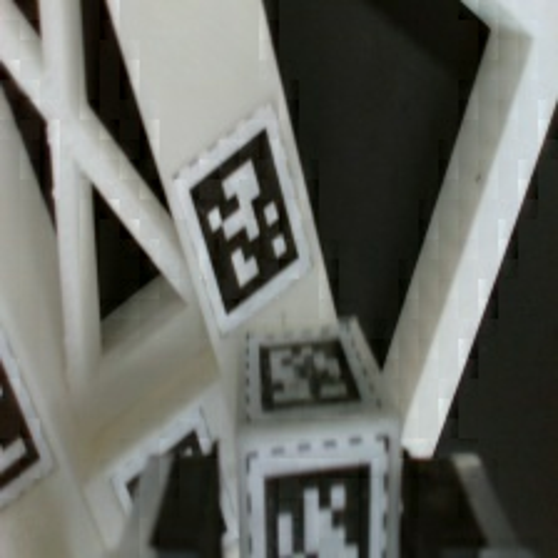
Measured across, the square tag seen at (242, 222) comes to 26 millimeters.
From the lens, the square tag seen at (242, 222) is about 94 millimeters away.
